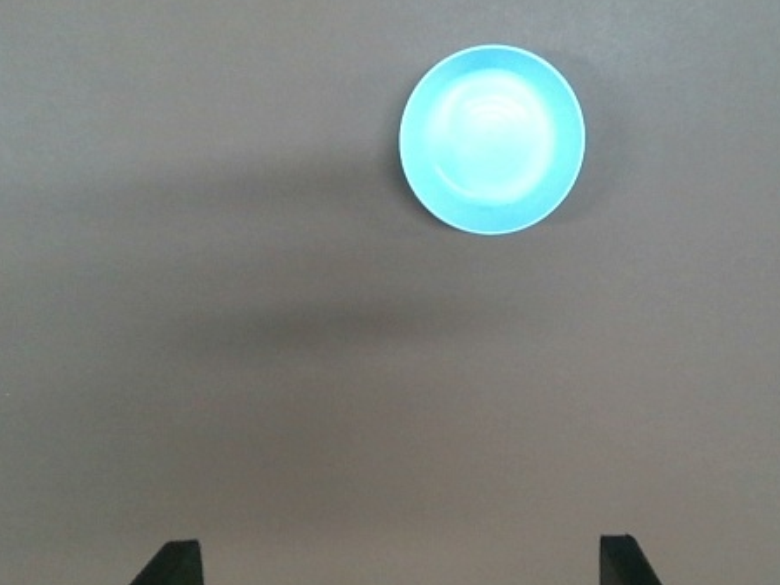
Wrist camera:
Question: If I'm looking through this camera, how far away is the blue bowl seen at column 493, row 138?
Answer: about 0.475 m

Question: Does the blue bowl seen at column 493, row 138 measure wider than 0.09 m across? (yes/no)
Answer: yes

